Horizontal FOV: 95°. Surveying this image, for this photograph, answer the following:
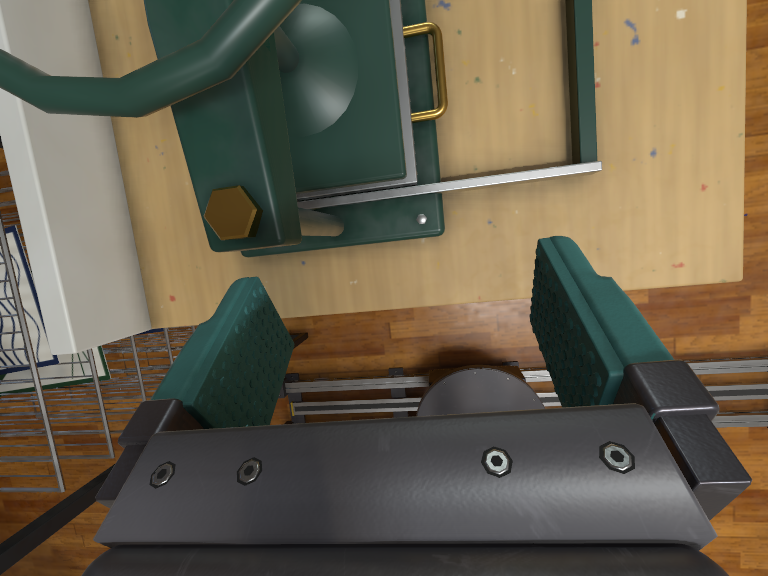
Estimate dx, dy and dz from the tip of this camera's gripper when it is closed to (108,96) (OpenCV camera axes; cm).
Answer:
(-13.3, -9.2, 3.2)

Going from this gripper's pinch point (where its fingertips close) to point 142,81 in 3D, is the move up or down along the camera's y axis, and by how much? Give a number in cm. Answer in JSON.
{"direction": "up", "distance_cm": 9.7}

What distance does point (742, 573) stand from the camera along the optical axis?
4.420 ft

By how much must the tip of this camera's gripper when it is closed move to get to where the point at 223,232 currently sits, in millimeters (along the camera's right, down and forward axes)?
(-115, -42, 111)

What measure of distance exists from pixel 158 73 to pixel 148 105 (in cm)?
1.7

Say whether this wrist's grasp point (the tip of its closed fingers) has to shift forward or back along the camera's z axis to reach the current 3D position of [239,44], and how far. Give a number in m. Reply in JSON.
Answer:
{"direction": "forward", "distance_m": 0.023}

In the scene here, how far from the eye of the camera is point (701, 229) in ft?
1.480

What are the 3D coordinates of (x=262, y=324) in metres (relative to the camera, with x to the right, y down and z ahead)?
(-0.043, 0.013, 0.125)

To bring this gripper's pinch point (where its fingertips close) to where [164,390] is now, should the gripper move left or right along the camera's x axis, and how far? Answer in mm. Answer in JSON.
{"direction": "left", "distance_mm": 62}

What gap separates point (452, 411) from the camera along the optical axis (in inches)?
46.38

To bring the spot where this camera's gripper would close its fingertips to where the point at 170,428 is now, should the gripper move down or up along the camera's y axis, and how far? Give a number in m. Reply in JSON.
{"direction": "down", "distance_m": 0.029}

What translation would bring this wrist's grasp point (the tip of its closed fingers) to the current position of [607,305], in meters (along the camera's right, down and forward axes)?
(0.048, 0.000, -0.047)

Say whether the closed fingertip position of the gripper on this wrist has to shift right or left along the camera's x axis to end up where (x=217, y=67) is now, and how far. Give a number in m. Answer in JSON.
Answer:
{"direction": "left", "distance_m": 0.079}

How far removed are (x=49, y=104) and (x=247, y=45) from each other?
0.103 metres

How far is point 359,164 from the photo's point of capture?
40.3cm

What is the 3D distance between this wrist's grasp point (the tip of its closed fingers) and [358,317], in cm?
131.0

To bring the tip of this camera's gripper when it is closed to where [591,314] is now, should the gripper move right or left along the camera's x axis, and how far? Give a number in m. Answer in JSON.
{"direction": "right", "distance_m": 0.044}

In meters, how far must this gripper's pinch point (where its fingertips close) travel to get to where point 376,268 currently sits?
0.390

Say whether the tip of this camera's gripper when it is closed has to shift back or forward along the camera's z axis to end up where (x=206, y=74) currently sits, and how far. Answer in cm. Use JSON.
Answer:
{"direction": "forward", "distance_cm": 2.8}
